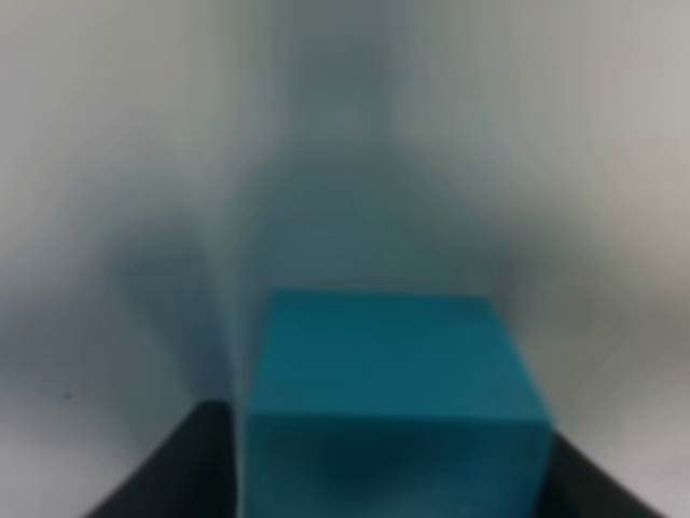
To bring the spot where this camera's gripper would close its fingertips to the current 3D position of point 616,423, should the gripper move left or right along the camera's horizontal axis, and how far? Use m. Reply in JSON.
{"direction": "right", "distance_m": 0.043}

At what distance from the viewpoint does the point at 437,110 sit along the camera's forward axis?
92 mm

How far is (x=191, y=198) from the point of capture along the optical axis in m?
0.096

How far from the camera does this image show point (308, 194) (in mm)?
97

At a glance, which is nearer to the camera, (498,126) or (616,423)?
(498,126)

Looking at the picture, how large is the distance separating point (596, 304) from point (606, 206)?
0.017 metres

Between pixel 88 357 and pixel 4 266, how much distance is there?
0.019m

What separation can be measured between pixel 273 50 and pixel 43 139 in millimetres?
35

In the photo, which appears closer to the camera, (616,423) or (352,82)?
(352,82)

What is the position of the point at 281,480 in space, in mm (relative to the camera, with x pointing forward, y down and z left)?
(82, 27, 9)

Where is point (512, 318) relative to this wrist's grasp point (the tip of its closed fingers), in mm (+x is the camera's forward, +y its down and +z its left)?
(-17, -21, -23)

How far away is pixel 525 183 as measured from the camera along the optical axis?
0.097 meters

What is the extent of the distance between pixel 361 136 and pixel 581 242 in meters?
0.038

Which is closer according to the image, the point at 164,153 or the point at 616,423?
the point at 164,153

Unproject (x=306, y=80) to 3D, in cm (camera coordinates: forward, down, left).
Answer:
(9.0, -2.5, 0.6)

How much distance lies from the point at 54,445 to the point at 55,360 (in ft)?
0.054

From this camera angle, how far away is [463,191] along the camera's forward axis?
0.097m

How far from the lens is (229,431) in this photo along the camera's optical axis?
10.7 cm

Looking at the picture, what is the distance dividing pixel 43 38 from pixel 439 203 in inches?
2.31

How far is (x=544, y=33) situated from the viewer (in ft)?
0.291

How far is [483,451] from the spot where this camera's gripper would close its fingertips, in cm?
4.1

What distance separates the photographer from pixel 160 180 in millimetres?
95

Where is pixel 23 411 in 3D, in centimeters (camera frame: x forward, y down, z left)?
(10.9, 2.4, 5.4)

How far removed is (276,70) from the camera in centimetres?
8.9
